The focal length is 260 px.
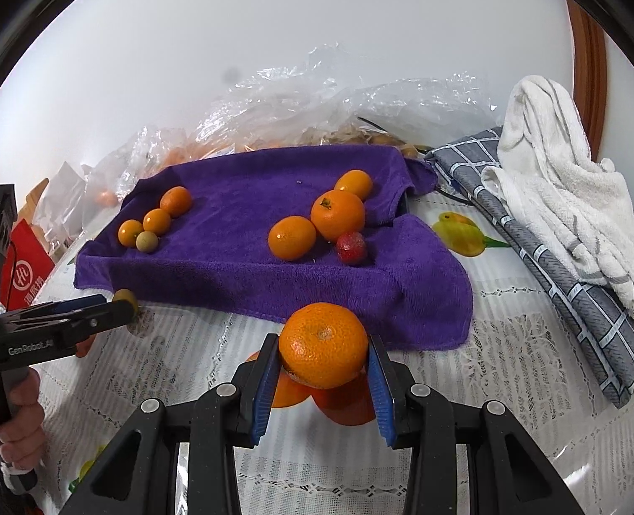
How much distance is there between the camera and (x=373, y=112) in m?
0.255

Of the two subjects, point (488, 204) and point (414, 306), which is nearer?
point (414, 306)

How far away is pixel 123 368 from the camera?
142mm

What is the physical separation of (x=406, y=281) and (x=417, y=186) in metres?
0.173

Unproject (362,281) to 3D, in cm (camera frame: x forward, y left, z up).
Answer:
(13.1, -2.3, -1.2)

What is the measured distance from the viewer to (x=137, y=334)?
16.4 cm

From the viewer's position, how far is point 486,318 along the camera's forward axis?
0.139m

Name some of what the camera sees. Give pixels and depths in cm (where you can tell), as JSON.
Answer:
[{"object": "purple towel", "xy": [234, 266], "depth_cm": 15.1}, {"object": "white cloth", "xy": [569, 190]}, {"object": "grey checked cloth", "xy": [569, 300]}, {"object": "mandarin", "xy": [322, 343], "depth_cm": 9.9}, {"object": "counter", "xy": [506, 367], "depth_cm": 11.2}]

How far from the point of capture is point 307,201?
257mm

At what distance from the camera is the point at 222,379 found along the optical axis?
0.134 metres

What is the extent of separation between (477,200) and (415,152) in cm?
13.6

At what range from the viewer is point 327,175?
293 millimetres

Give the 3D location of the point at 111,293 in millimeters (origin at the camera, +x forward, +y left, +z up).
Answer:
(203, 213, -33)

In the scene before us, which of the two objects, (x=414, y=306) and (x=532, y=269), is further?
(x=532, y=269)

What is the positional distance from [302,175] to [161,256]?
0.183 meters

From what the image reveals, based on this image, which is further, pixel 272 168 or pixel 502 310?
pixel 272 168

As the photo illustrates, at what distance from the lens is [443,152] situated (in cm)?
25.2

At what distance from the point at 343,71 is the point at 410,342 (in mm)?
326
